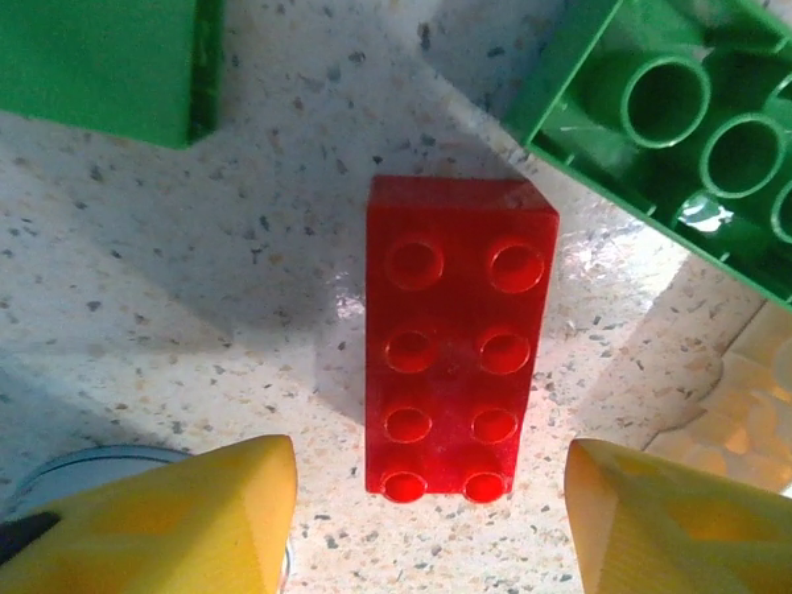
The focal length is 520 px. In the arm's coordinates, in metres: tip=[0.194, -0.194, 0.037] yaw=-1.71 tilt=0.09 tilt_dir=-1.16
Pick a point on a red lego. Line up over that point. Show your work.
Red lego: pixel (458, 250)
Spot straight below the gripper: (427, 444)
Error right in the image ≈ 0.005 m
Error up in the image ≈ 0.039 m
Image right, in the arm's axes = (cos(yaw), sin(yaw)) = (cos(-1.71), sin(-1.71)) = (-0.139, -0.990)
Image up, in the arm's axes = (-sin(yaw), cos(yaw)) = (0.990, -0.139)
Move = error right × image right + error up × image up = 0.005 × (-0.139, -0.990) + 0.039 × (0.990, -0.139) = (0.038, -0.010) m
Goal = tip + move = (0.194, -0.194) + (0.038, -0.010) = (0.232, -0.204) m
Length of the move = √(0.038² + (-0.010)²) = 0.039 m
Lined up already (within 0.02 m)? 0.039 ≥ 0.02, so no
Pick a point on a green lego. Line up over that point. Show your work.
Green lego: pixel (676, 98)
Spot straight below the gripper: (427, 444)
Error right in the image ≈ 0.038 m
Error up in the image ≈ 0.062 m
Image right, in the arm's axes = (cos(yaw), sin(yaw)) = (cos(-1.71), sin(-1.71)) = (-0.139, -0.990)
Image up, in the arm's axes = (-sin(yaw), cos(yaw)) = (0.990, -0.139)
Move = error right × image right + error up × image up = 0.038 × (-0.139, -0.990) + 0.062 × (0.990, -0.139) = (0.056, -0.046) m
Goal = tip + move = (0.194, -0.194) + (0.056, -0.046) = (0.250, -0.240) m
Length of the move = √(0.056² + (-0.046)²) = 0.072 m
Lined up already (within 0.02 m)? 0.072 ≥ 0.02, so no
